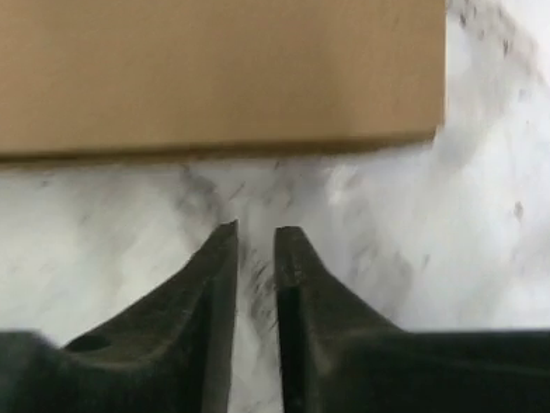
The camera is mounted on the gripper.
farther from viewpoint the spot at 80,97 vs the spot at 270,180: the spot at 270,180
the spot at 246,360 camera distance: 183mm
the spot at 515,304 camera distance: 179mm
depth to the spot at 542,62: 162mm
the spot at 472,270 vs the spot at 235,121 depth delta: 62mm
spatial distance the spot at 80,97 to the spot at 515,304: 145mm
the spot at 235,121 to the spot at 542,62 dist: 104mm
